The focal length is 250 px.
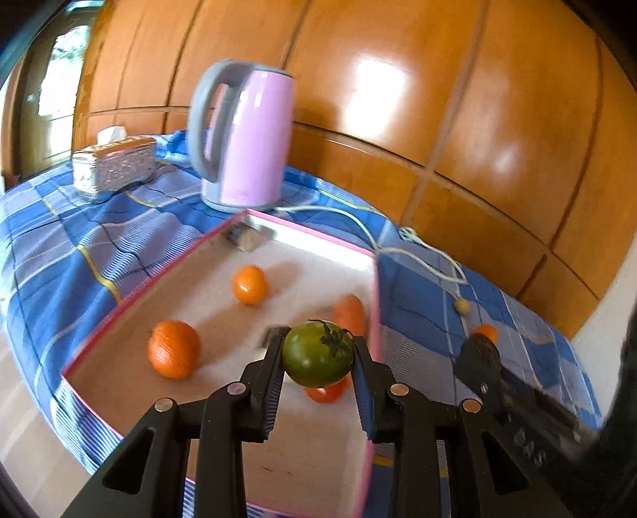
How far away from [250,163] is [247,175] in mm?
20

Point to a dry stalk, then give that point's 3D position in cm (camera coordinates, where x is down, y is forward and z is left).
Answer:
[336, 340], at (2.7, 10.0, -0.8)

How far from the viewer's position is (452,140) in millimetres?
394

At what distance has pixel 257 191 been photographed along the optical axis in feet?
1.19

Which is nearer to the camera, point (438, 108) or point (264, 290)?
point (264, 290)

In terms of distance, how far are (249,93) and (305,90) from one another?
0.790 feet

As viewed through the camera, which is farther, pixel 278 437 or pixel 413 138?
pixel 413 138

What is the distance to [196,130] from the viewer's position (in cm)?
24.4

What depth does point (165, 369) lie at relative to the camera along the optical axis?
12.0 cm

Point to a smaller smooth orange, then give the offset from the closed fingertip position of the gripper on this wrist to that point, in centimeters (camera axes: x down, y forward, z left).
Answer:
(249,285), offset (-2.8, 7.5, 5.8)

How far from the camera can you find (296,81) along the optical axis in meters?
0.42

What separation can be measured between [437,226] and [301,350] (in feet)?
1.68

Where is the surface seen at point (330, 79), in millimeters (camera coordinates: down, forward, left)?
(-429, 403, -31)

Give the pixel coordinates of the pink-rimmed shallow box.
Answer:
[311, 232]

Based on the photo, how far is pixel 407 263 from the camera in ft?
1.28

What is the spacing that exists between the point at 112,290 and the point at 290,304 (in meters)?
0.18

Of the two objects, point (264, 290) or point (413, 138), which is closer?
point (264, 290)

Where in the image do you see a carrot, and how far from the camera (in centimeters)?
[349,314], 21.1 centimeters

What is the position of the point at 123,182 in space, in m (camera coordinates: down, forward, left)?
(-0.183, 0.335, 0.373)

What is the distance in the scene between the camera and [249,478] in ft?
0.34

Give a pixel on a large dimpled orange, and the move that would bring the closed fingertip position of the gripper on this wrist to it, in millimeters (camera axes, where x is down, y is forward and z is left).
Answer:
[174,350], offset (9, -6, 85)

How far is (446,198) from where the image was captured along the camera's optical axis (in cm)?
46.3
